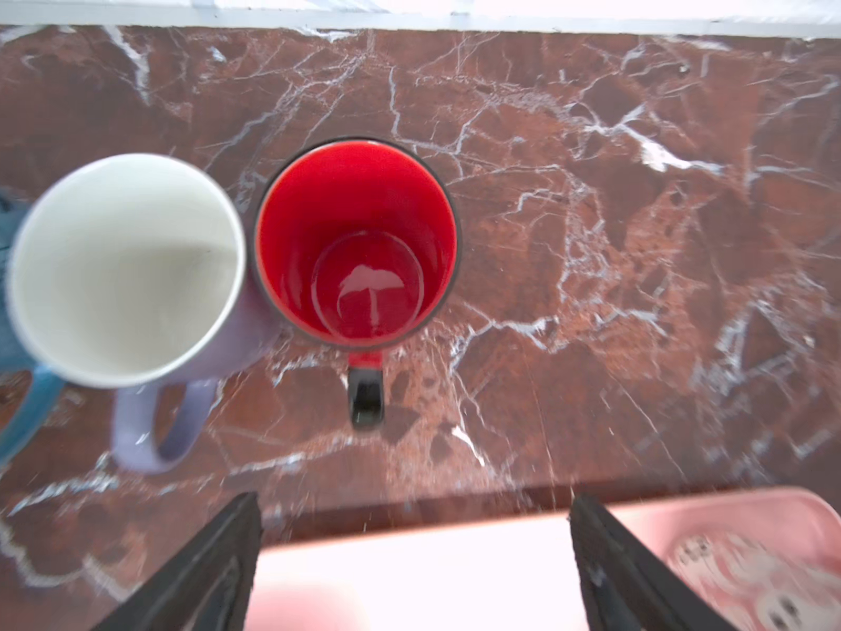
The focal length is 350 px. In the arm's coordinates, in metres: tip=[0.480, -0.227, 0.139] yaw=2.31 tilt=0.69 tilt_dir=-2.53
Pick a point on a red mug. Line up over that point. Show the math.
Red mug: at (356, 229)
Spot straight below the gripper: (397, 448)
Gap right in the picture: about -0.029 m
Gap up in the picture: about 0.128 m
Picture right, in the arm's axes = (cos(yaw), sin(yaw)) = (cos(2.31), sin(2.31)) = (-0.674, 0.739)
Picture up, in the arm's axes = (-sin(yaw), cos(yaw)) = (-0.739, -0.674)
Move = gap right * picture right + gap up * picture up = -0.029 * (-0.674, 0.739) + 0.128 * (-0.739, -0.674) = (-0.075, -0.108) m
New position = tip + move = (0.480, -0.227) + (-0.075, -0.108) = (0.405, -0.335) m
Length of the move = sqrt((-0.075)^2 + (-0.108)^2) = 0.131 m
Lined up before the move (within 0.02 m)? 0.131 >= 0.02, so no
